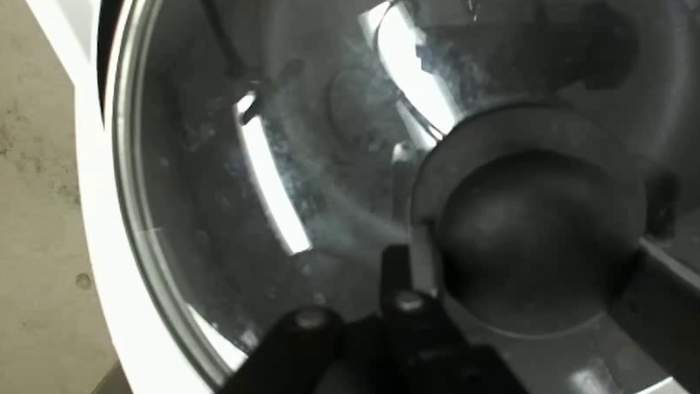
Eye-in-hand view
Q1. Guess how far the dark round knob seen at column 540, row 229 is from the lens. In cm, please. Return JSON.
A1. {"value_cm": 14.6}

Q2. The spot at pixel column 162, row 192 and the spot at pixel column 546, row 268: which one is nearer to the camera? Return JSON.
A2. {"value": "spot at pixel column 546, row 268"}

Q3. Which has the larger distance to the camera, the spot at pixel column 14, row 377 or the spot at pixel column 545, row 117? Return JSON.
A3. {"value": "spot at pixel column 14, row 377"}

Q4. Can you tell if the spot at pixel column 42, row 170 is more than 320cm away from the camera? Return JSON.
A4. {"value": false}

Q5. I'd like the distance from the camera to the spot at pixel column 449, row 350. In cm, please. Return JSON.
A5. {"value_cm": 10.4}

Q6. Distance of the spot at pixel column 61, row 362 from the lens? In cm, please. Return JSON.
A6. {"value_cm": 159.7}

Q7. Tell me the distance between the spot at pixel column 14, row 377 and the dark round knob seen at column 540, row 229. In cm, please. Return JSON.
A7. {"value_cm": 177.2}

